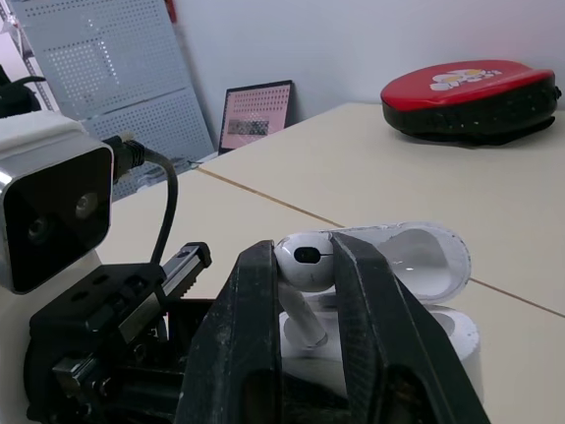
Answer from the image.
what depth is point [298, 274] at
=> 9.2 centimetres.
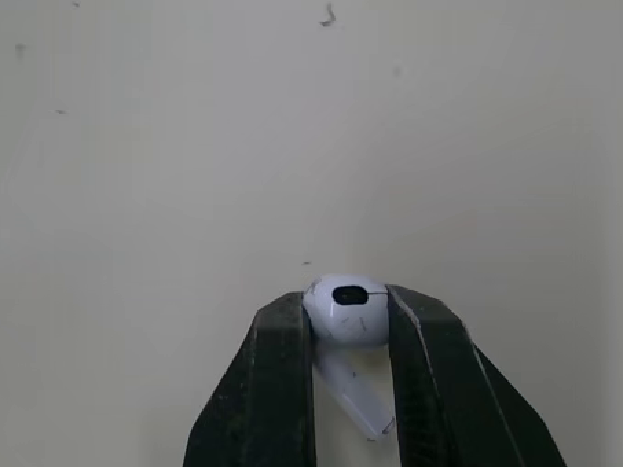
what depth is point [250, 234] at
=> 11.1 centimetres.
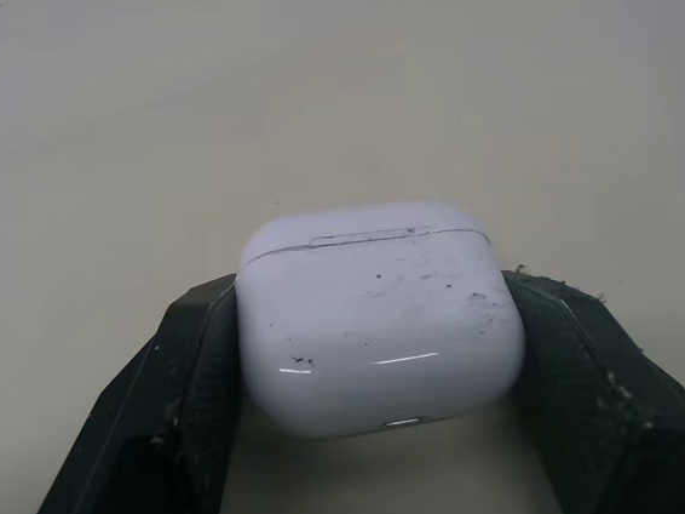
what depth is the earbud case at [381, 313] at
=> 7.6 centimetres.
